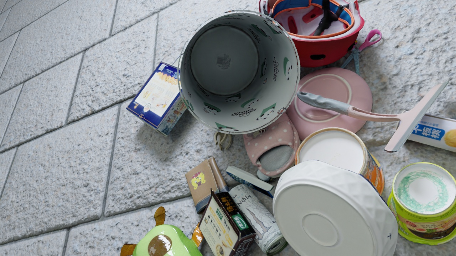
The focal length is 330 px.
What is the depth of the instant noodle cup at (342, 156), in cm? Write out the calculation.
Opposite edges: (298, 147), (384, 178)
Real span parallel to the image plane ≈ 16.6 cm
Apparent span = √((384 − 298)² + (178 − 147)²) = 91 px
Depth = focal length × real span / apparent span = 330 × 16.6 / 91 = 60.2 cm
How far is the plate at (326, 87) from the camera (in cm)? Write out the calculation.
Opposite edges: (287, 108), (372, 108)
Real span parallel to the image plane ≈ 18.4 cm
Apparent span = 372 − 287 = 85 px
Depth = focal length × real span / apparent span = 330 × 18.4 / 85 = 71.4 cm
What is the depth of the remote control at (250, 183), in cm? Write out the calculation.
Opposite edges: (226, 168), (274, 192)
Real span parallel to the image plane ≈ 11.4 cm
Apparent span = √((274 − 226)² + (192 − 168)²) = 54 px
Depth = focal length × real span / apparent span = 330 × 11.4 / 54 = 69.7 cm
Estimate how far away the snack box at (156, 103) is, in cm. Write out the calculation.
Opposite edges: (176, 67), (139, 118)
Real span parallel to the image plane ≈ 17.8 cm
Apparent span = √((176 − 139)² + (118 − 67)²) = 63 px
Depth = focal length × real span / apparent span = 330 × 17.8 / 63 = 93.2 cm
